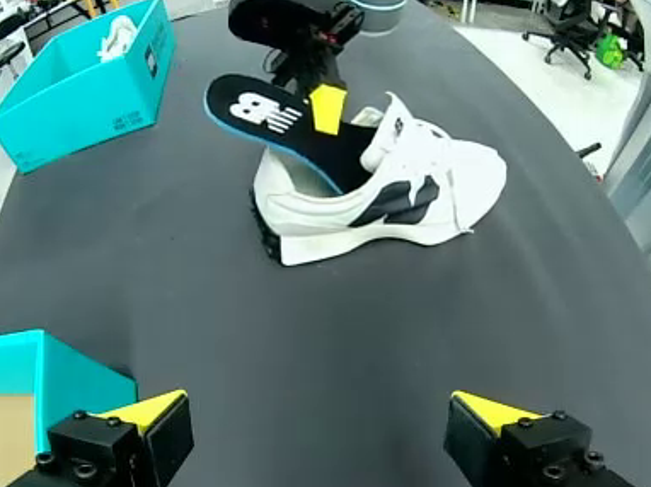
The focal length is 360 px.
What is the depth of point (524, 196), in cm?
40.9
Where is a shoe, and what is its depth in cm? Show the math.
Pixel: (432, 186)
Edges: (368, 107), (387, 237)
Span in the image = sqrt((387 - 368)^2 + (237 - 107)^2) = 131 px
Actual span ≈ 13.3 cm
Distance = focal length * actual span / span in the image = 360 * 13.3 / 131 = 36.5 cm
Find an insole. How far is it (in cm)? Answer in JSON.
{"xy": [253, 108], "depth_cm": 25.4}
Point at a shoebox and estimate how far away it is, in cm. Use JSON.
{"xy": [72, 101], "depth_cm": 42.1}
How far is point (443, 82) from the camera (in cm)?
54.7
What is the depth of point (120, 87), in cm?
43.6
